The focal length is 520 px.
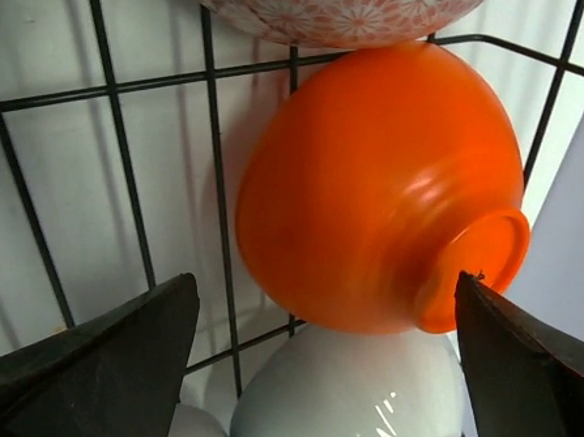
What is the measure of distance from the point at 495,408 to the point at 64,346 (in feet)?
0.28

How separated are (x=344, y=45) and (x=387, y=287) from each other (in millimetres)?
69

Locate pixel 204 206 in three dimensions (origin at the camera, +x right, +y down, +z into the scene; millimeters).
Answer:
(-31, -4, 189)

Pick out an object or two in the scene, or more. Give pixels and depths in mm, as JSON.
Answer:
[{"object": "orange bowl", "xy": [371, 193], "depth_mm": 142}]

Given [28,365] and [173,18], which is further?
[173,18]

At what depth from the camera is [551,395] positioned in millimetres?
75

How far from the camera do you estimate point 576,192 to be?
31.3 cm

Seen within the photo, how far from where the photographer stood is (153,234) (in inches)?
7.24

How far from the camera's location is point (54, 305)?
0.18 metres

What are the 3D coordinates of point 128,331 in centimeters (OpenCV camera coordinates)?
(-3.3, 2.3, 10.7)

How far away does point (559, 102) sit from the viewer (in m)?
0.28

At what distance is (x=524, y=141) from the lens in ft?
0.91

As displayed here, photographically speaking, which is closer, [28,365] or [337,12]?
[28,365]

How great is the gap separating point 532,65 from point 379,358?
0.533 ft

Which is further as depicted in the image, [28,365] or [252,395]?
[252,395]

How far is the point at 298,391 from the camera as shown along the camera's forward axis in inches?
8.05

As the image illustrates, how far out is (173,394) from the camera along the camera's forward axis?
13.2 centimetres

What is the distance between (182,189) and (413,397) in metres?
0.12
